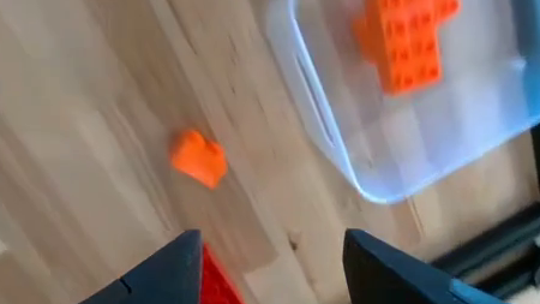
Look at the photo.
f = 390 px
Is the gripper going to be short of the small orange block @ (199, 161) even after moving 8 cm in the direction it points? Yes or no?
yes

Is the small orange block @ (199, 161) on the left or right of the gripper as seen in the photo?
left

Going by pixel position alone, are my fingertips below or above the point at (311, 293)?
above

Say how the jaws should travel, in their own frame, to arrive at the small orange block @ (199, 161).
3.6 cm to the left / 2.1 cm down / 14.0 cm forward

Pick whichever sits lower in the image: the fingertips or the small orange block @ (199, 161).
the fingertips

